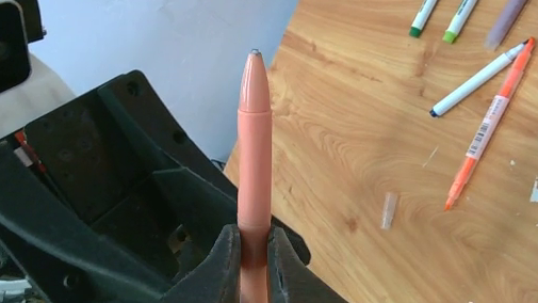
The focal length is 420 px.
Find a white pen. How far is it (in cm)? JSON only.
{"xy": [507, 58], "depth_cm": 30.4}
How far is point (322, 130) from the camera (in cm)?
50.1
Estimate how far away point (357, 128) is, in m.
0.44
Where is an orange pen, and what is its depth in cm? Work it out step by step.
Location: (500, 102)
Edges: (445, 210), (532, 39)
Size in pixels = √((532 − 445)² + (210 − 39)²) = 192 px
Actual size ≈ 13.6 cm
Distance from the camera = focal length × actual size / size in pixels = 420 × 13.6 / 192 = 29.8 cm
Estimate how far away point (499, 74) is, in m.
0.31
